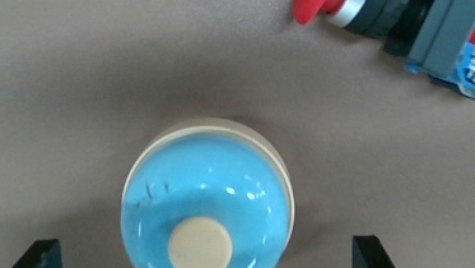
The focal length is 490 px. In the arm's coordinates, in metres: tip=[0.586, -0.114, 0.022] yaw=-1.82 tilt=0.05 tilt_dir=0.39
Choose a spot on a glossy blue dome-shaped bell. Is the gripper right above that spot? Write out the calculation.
Glossy blue dome-shaped bell: at (209, 226)
Going straight down, the gripper lands at: (207, 246)
Offset right in the picture: about 0.001 m
Offset up in the picture: about 0.011 m
Picture right, in the arm's axes = (cos(yaw), sin(yaw)) = (cos(-1.82), sin(-1.82)) = (-0.247, -0.969)
Picture up, in the arm's axes = (-sin(yaw), cos(yaw)) = (0.969, -0.247)
Move = offset right * picture right + offset up * picture up = 0.001 * (-0.247, -0.969) + 0.011 * (0.969, -0.247) = (0.010, -0.004) m
Target = tip + move = (0.586, -0.114) + (0.010, -0.004) = (0.596, -0.118) m
Distance to move = sqrt(0.010^2 + (-0.004)^2) = 0.011 m
Lined up (within 0.02 m)? 0.011 < 0.02, so yes
